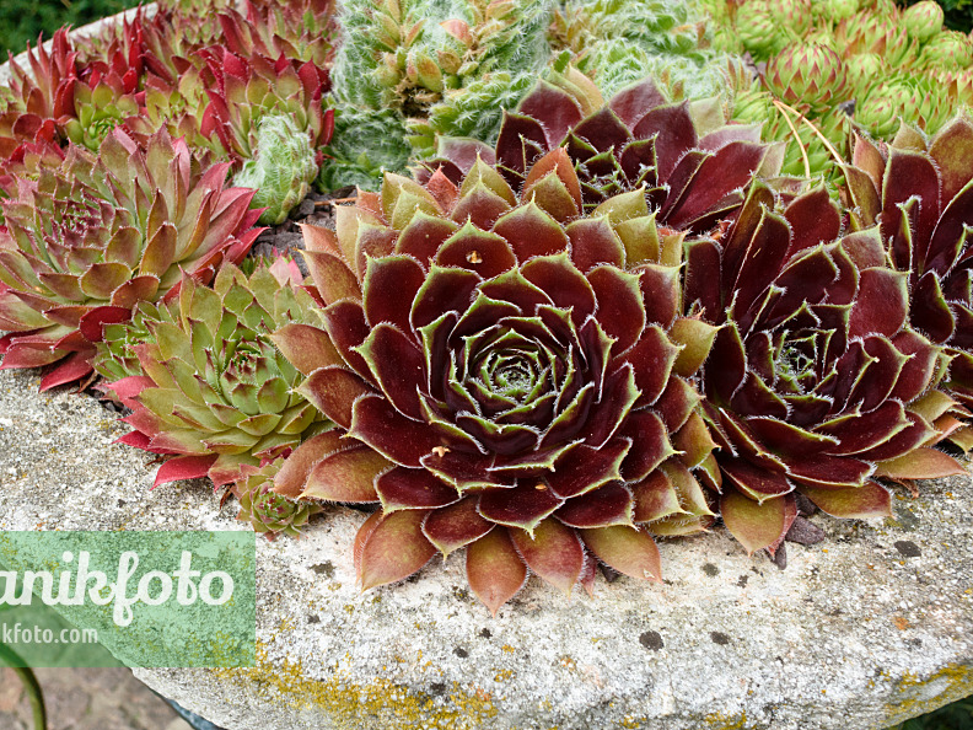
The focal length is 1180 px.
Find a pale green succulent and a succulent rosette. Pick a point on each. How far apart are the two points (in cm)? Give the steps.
Pale green succulent: pixel (218, 377), depth ~ 40.4 cm
Succulent rosette: pixel (500, 379), depth ~ 36.2 cm
Offset in the image plane ~ 9.3 cm
Depth offset = 40.4 - 36.2 = 4.2 cm
Straight-line distance = sqrt(offset in the image plane**2 + depth offset**2) = sqrt(9.3**2 + 4.2**2) = 10.2 cm
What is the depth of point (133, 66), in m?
0.57
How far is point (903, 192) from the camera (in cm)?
42.2
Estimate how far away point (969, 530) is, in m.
0.38
